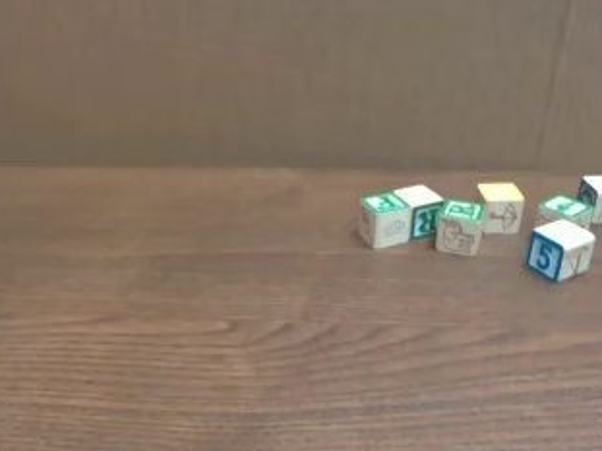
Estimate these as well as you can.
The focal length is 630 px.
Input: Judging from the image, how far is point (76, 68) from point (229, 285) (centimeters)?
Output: Roughly 31.4 cm in a straight line.
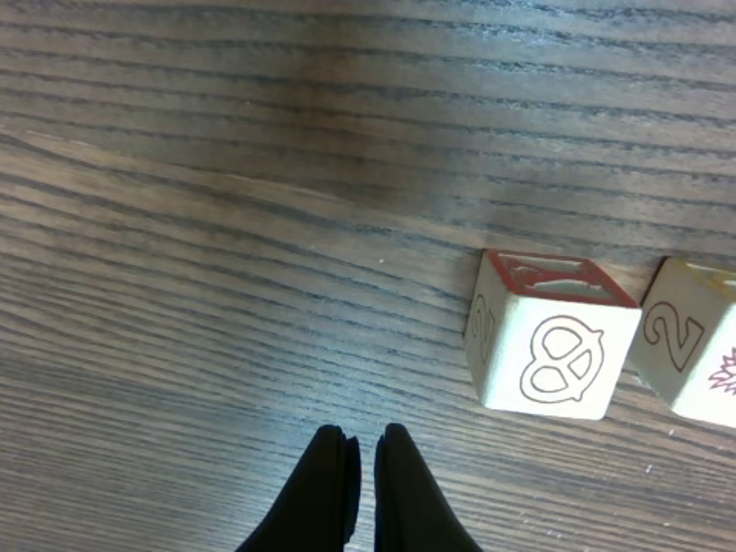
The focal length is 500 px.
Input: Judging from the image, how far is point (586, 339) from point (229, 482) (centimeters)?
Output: Roughly 12.8 cm in a straight line.
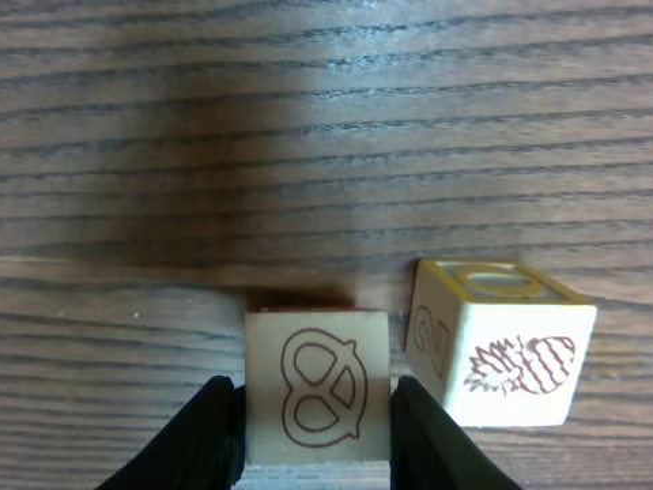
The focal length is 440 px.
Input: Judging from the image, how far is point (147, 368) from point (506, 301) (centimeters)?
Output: Roughly 9.3 cm in a straight line.
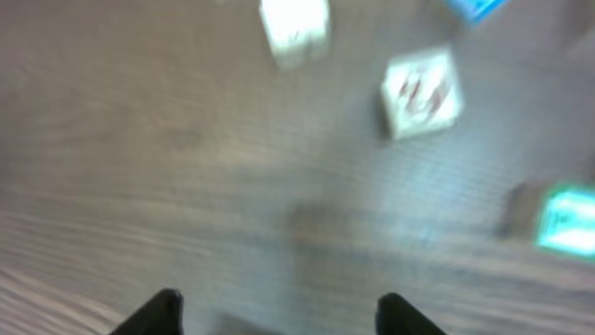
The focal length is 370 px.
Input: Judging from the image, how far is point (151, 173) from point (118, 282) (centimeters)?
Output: Roughly 7.2 cm in a straight line.
